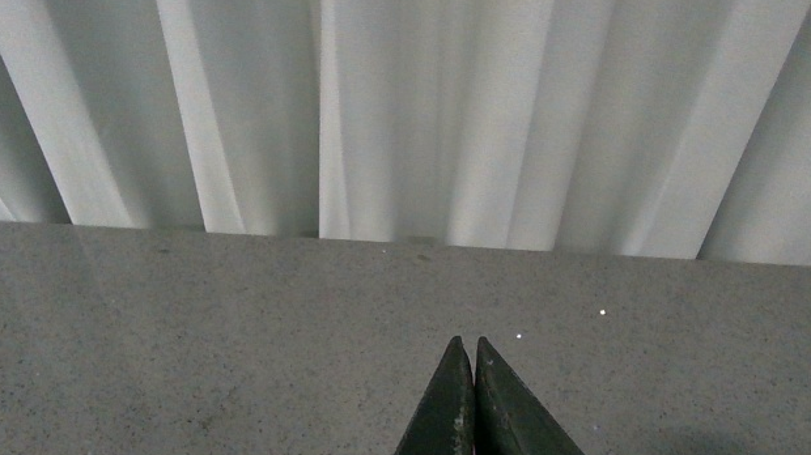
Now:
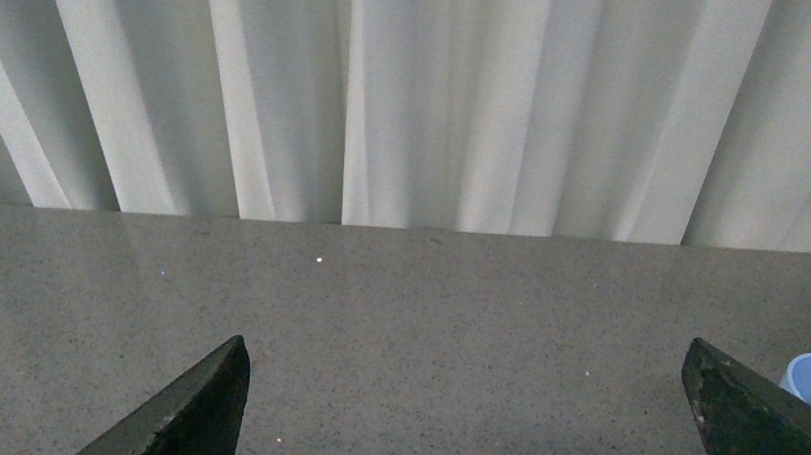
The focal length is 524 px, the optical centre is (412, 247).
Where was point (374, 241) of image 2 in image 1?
[355, 258]
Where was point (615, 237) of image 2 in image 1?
[625, 250]
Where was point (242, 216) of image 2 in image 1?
[208, 229]
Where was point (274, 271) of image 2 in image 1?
[239, 298]
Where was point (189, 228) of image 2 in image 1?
[146, 244]
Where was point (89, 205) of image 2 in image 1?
[35, 217]
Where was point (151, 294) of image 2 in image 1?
[97, 329]
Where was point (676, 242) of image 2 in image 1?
[692, 256]
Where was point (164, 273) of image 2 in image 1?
[114, 302]
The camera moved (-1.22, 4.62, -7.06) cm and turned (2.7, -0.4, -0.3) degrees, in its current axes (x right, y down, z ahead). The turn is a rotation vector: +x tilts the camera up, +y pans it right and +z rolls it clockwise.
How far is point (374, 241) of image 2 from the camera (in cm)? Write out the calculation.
Match in image 1: (355, 258)
Lens distortion: small
With the camera's turn undone = (355, 258) rotated by (-2.7, 0.4, 0.3) degrees = (358, 282)
Disparity in y = 282 - 241 = 41 px
Pixels from centre = 282 - 247 = 35 px
Depth = (focal length · move down - pixels from centre · move ahead) / disparity = (524 · 4.62 - 35 · (-7.06)) / 41 = (2420.88 - (-247.1)) / 41 = 2667.98 / 41 = 65.1 cm
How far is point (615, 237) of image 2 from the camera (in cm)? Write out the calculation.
Match in image 1: (625, 250)
Lens distortion: small
With the camera's turn undone = (625, 250) rotated by (-2.7, 0.4, 0.3) degrees = (630, 276)
Disparity in y = 276 - 237 = 39 px
Pixels from centre = 276 - 247 = 29 px
Depth = (focal length · move down - pixels from centre · move ahead) / disparity = (524 · 4.62 - 29 · (-7.06)) / 39 = (2420.88 - (-204.74)) / 39 = 2625.62 / 39 = 67.3 cm
